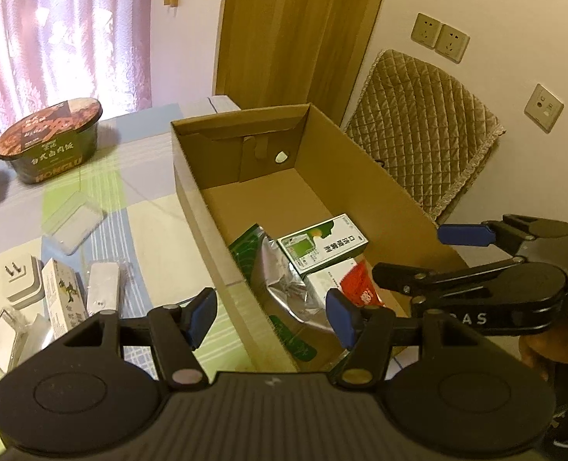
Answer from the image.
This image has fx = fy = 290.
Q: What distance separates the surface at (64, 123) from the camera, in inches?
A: 13 in.
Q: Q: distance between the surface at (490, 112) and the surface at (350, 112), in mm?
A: 502 mm.
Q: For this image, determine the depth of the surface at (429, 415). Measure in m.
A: 0.04 m.
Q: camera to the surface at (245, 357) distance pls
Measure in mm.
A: 289 mm.
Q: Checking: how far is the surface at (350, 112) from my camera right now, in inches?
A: 36 in.
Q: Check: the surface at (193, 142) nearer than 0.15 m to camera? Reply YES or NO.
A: NO.
